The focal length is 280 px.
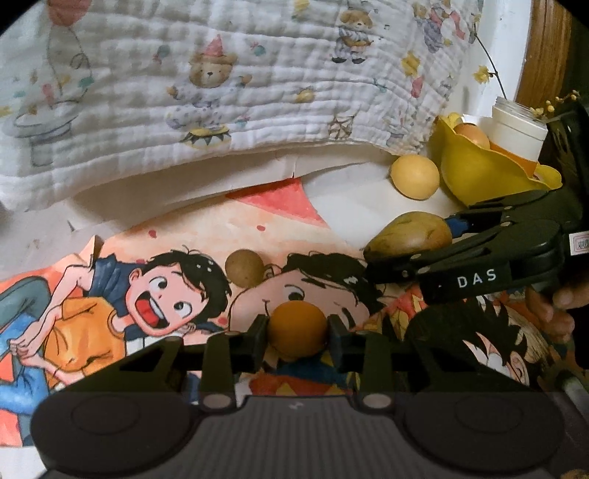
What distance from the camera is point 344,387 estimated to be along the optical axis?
0.471 ft

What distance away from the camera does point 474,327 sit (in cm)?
17.9

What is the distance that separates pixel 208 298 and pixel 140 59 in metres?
0.159

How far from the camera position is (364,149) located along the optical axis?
28.3cm

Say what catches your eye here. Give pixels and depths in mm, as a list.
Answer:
- cartoon-printed paper mat (176,258): 201 mm
- small round orange fruit (297,327): 143 mm

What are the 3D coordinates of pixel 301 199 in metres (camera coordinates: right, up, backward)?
(0.004, 0.055, -0.265)

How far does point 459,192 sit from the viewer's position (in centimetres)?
30.1

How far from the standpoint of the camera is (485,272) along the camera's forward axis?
0.349 feet

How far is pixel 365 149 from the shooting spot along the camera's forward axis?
28.2 centimetres

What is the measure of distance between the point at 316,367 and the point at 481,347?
0.430ft

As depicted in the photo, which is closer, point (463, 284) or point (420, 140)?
point (463, 284)

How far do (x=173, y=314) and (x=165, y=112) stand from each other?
5.08 inches

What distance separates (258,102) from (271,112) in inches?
0.56

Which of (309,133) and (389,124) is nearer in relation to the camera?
(309,133)

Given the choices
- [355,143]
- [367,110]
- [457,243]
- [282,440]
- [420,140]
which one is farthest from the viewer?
[420,140]

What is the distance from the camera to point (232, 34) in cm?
12.4

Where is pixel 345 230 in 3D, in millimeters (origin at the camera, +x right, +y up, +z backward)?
(45, 23, -255)

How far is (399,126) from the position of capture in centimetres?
25.6
